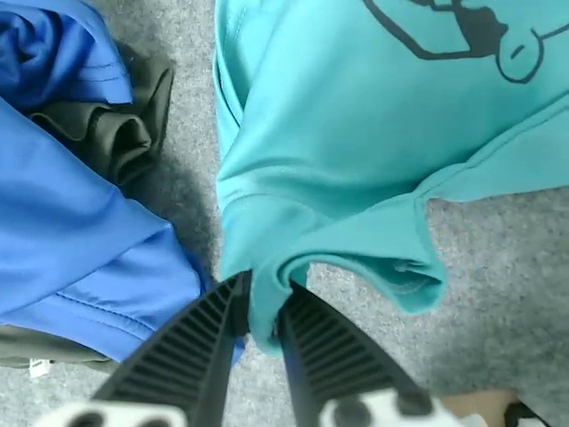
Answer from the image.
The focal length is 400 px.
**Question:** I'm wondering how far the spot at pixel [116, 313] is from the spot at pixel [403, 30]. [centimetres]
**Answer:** 20

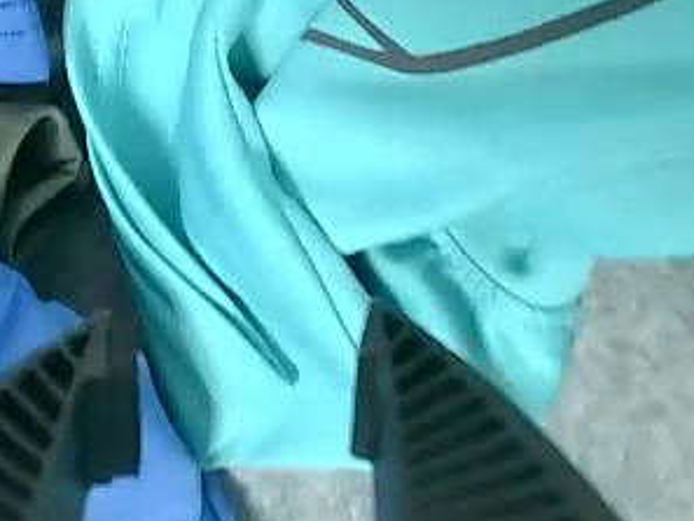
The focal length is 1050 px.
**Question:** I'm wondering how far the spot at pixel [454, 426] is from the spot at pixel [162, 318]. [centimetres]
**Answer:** 15

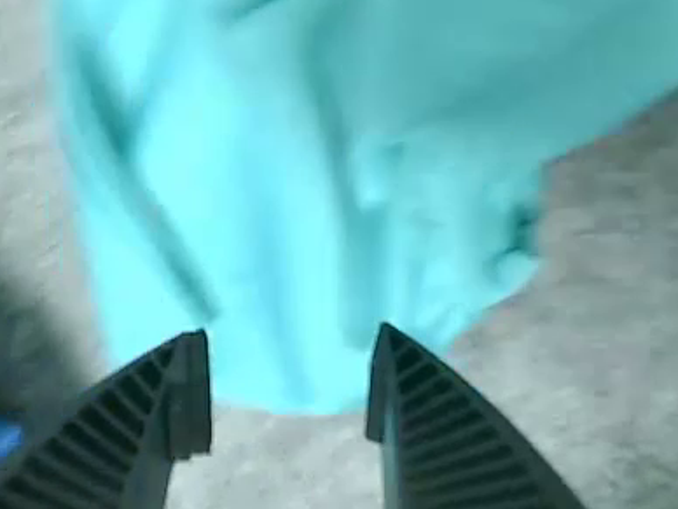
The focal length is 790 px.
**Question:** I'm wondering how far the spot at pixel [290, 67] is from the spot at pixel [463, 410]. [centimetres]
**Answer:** 11

